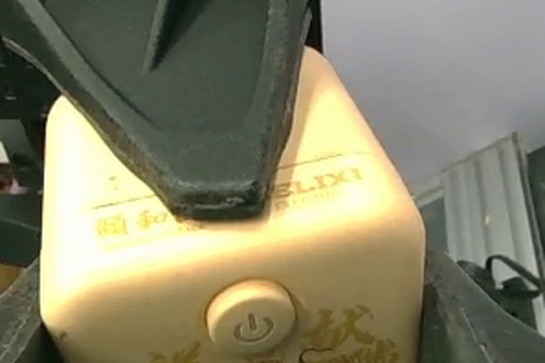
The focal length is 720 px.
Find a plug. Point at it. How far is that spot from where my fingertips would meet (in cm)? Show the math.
Where the fingertips would meet: pixel (274, 260), depth ≈ 14.9 cm
Plug: pixel (235, 310), depth ≈ 10.1 cm
Ahead = object depth − fingertip depth = 10.1 − 14.9 = -4.8 cm
Right of the fingertips ≈ -0.4 cm
Down from the fingertips ≈ 0.1 cm
Total distance = √(ahead² + right² + down²) = √((-4.8)² + (-0.4)² + 0.1²) = 4.8 cm
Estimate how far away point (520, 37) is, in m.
0.700
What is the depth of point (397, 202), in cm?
10.7
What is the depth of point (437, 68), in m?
0.734
